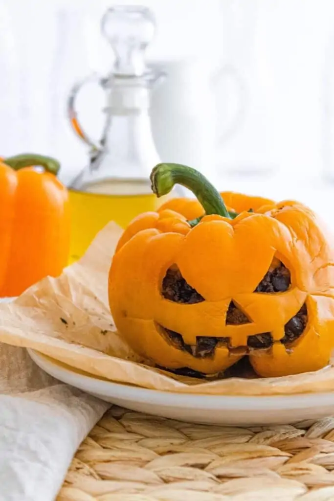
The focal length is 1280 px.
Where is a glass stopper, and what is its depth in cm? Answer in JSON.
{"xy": [128, 37], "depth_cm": 100.2}
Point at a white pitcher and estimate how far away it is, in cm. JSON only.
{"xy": [192, 111], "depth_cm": 116.4}
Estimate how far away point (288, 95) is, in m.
1.542
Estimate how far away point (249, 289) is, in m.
0.716
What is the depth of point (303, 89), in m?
1.528
